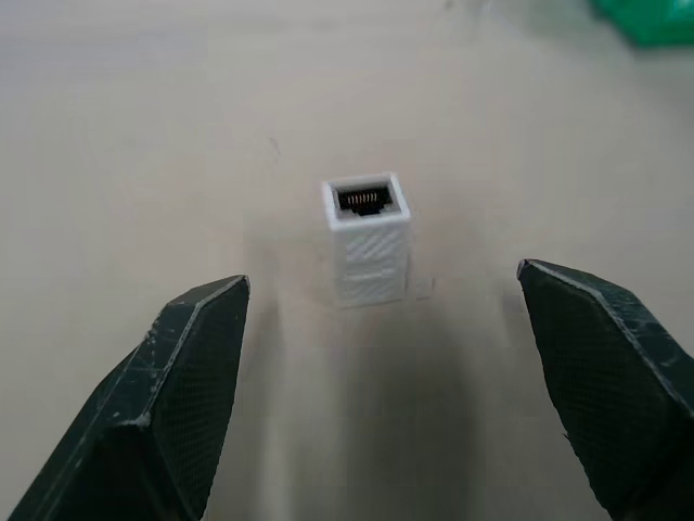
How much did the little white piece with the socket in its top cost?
The photo doesn't show a price, so I can't tell what it cost.
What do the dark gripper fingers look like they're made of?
Dark plastic or rubber
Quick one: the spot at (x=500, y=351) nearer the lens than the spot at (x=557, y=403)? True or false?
false
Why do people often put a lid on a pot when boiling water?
A lid traps heat and steam, so the water boils faster and uses less energy.
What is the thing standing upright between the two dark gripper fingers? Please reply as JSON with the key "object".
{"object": "white network cable coupler"}
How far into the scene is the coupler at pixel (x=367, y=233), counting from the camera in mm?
97 millimeters
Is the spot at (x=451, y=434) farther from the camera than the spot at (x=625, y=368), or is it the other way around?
the spot at (x=451, y=434)
